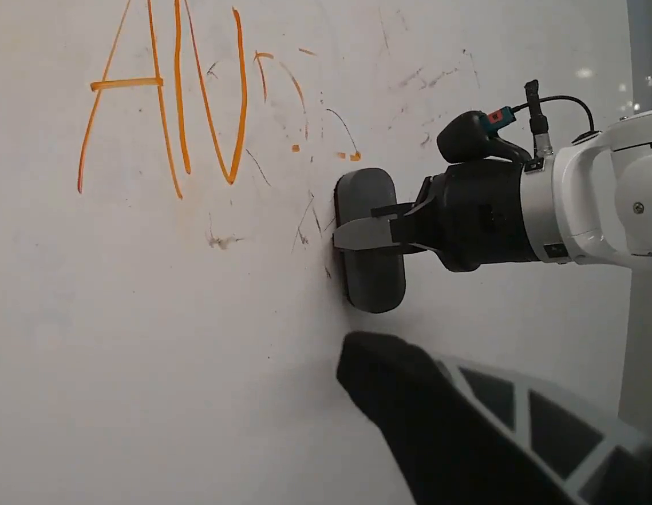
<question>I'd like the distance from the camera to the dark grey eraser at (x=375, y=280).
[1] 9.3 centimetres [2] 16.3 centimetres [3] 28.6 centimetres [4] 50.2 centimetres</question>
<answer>[4] 50.2 centimetres</answer>
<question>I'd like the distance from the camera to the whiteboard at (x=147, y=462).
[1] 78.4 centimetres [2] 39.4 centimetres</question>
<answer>[2] 39.4 centimetres</answer>
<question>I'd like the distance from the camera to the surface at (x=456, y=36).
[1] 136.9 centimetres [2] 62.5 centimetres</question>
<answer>[2] 62.5 centimetres</answer>
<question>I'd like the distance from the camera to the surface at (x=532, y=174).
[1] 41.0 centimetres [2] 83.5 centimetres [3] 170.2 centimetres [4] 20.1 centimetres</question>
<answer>[1] 41.0 centimetres</answer>
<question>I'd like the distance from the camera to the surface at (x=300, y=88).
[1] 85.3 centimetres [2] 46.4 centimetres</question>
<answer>[2] 46.4 centimetres</answer>
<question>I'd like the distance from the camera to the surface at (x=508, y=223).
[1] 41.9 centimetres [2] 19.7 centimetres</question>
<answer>[1] 41.9 centimetres</answer>
